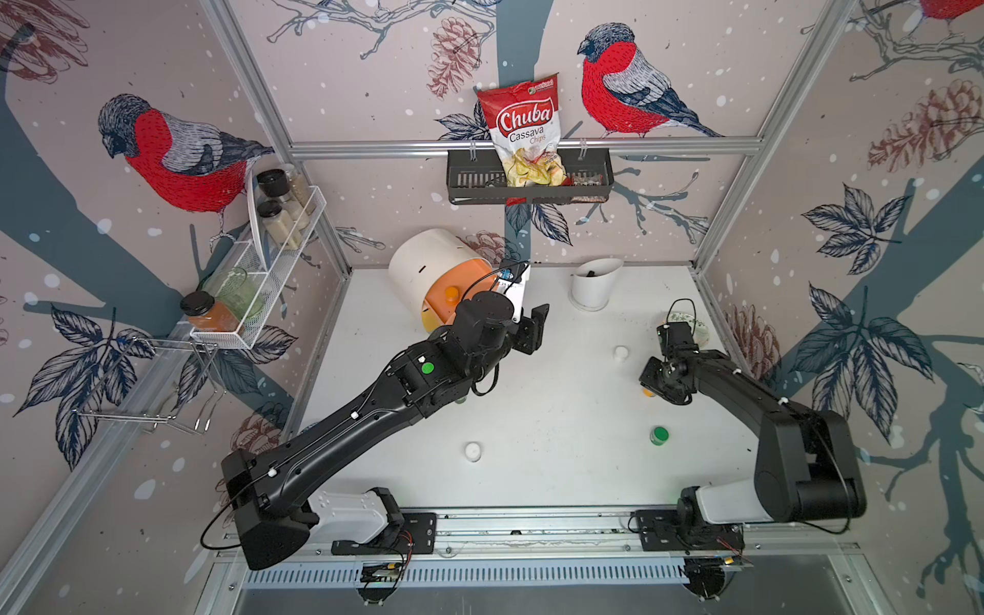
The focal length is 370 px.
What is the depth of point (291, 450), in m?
0.412
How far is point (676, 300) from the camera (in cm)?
76.8
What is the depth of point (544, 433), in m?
0.876
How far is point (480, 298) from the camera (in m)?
0.477
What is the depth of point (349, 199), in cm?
108.5
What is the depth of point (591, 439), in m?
0.873
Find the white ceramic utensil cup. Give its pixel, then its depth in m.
(591, 282), 1.054 m
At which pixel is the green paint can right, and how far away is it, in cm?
(659, 435), 84.2 cm
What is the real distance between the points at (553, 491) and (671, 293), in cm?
69.7
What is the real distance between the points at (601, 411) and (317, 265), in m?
0.905
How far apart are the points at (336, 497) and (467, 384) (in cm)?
27.8
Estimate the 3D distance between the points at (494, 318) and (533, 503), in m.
0.544
